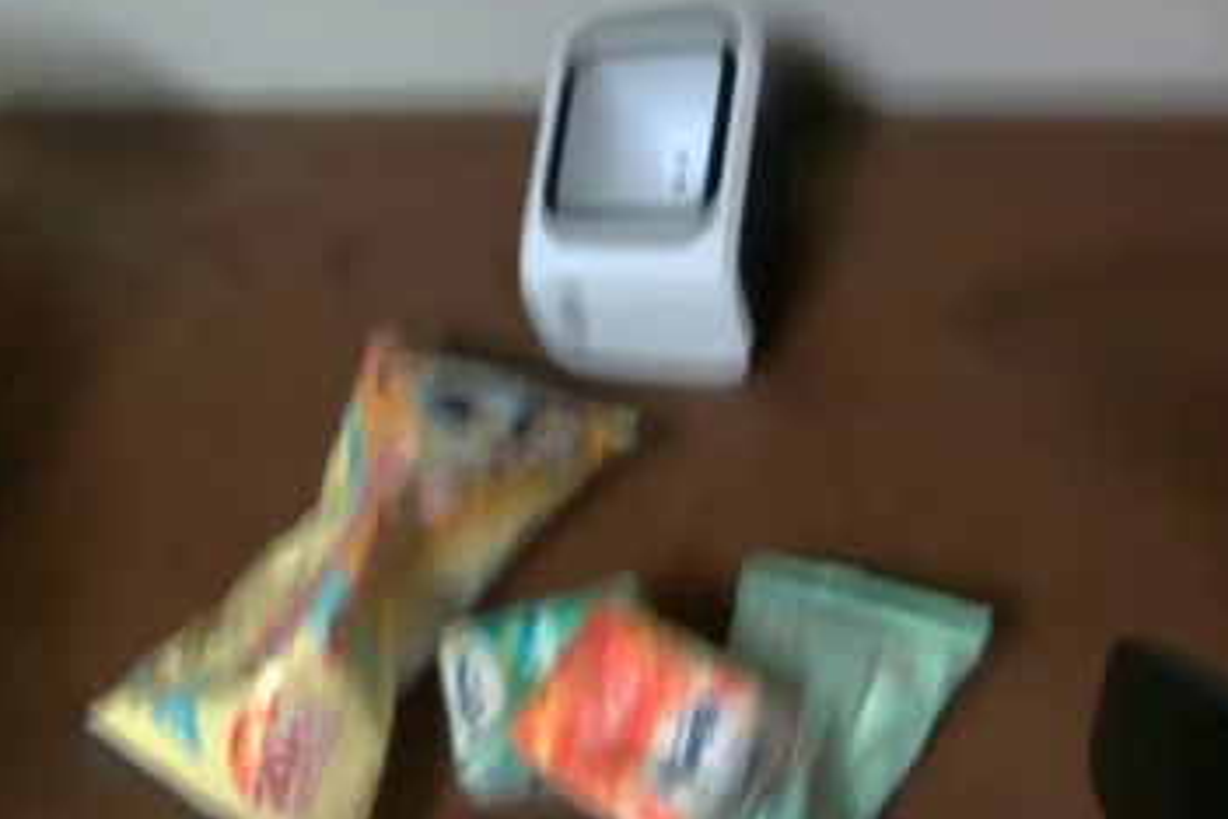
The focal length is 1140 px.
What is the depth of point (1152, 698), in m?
0.085
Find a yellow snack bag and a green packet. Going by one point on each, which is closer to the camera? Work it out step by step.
Yellow snack bag: at (253, 712), depth ≈ 36.8 cm
Green packet: at (865, 642), depth ≈ 33.3 cm
Compare the depths: 33.3 < 36.8
Closer: green packet
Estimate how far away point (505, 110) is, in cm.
58.8
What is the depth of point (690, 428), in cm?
43.7
